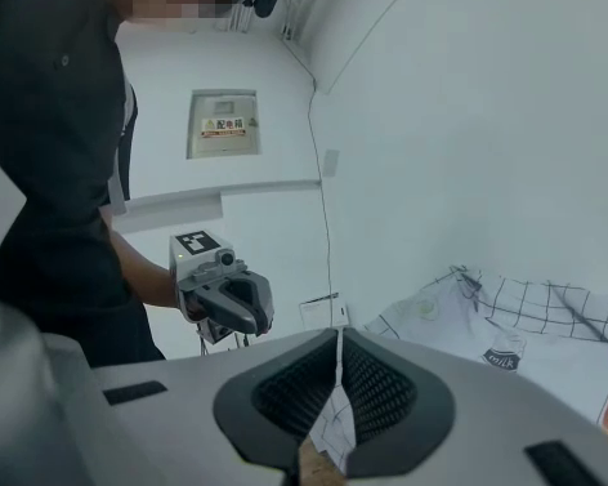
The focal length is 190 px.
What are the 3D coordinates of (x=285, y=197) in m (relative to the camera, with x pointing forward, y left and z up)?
(1.310, 0.131, 0.303)

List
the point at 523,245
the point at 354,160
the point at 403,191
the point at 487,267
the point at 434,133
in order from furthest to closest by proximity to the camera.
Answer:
the point at 354,160
the point at 403,191
the point at 434,133
the point at 487,267
the point at 523,245

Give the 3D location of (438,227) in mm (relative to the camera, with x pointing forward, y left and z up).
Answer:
(631, -512, 58)

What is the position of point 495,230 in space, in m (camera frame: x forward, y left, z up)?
(0.425, -0.587, 0.037)

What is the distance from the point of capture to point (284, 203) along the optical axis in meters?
1.303

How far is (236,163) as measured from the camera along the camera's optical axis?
1.200 m

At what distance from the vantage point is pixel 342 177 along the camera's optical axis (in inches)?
47.30

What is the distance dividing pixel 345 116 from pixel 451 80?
0.715 metres

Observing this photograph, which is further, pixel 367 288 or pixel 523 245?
pixel 367 288

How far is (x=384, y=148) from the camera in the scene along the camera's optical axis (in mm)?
834

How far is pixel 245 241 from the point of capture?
123.1 centimetres

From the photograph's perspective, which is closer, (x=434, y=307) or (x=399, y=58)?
(x=434, y=307)

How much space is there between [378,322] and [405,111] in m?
0.854

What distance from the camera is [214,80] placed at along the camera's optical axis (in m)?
1.183

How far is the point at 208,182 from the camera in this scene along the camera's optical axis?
3.747 ft

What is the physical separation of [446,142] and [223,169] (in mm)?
1206

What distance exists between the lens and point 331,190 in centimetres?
134.8

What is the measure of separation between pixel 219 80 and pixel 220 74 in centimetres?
7.3

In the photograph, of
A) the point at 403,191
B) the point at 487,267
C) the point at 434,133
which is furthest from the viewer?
the point at 403,191

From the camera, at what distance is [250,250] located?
1236mm

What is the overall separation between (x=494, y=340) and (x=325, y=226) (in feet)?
3.808

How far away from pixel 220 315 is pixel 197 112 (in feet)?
5.015

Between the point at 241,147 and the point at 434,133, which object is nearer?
the point at 434,133
